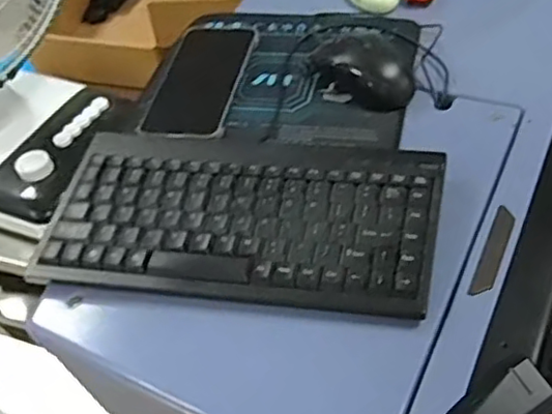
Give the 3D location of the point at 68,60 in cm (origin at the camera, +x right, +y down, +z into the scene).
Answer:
(-35.3, -24.9, 122.8)

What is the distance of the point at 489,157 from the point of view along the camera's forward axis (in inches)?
20.76

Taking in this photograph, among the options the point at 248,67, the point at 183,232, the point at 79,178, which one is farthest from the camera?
the point at 248,67

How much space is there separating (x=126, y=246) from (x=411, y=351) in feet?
0.739

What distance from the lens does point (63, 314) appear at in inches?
19.57

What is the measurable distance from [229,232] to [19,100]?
70.6 cm

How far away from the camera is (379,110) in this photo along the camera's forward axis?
0.583 m

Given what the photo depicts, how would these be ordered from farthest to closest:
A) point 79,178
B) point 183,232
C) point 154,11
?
point 154,11 > point 79,178 > point 183,232

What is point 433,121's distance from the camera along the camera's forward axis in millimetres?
570

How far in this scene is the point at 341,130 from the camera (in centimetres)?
57.3

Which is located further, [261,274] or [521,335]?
[261,274]

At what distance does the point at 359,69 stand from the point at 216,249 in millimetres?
220

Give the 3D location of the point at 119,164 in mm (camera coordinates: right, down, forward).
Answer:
(-124, -33, 554)

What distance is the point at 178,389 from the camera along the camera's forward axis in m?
0.428

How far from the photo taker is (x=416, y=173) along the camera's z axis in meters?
0.491

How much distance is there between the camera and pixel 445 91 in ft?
1.936

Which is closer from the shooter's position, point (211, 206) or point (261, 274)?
point (261, 274)

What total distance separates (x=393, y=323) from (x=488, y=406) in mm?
141

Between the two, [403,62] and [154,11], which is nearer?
[403,62]

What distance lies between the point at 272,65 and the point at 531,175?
0.276 metres

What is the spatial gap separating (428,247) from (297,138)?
0.588ft

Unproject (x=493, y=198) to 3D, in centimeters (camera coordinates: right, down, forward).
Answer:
(17.2, -0.8, 49.4)

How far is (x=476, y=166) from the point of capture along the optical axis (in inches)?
20.61
